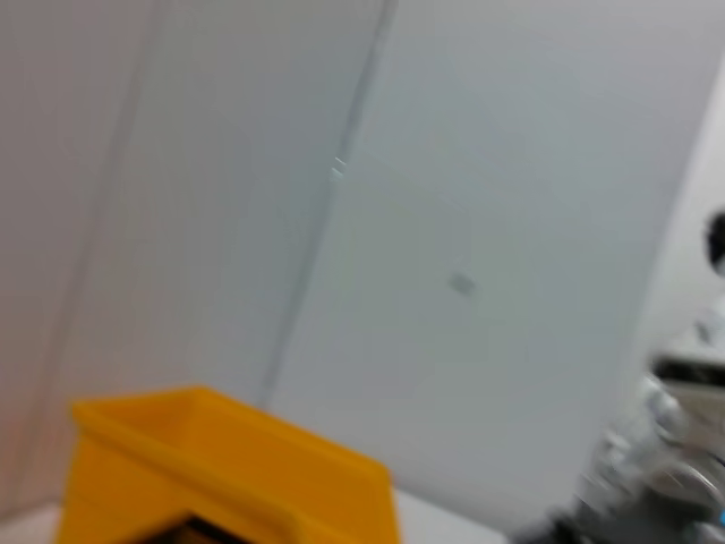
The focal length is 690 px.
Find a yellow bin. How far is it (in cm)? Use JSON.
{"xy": [227, 453], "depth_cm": 55.8}
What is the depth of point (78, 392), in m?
0.554
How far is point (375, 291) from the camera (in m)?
0.872
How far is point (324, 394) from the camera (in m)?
0.883
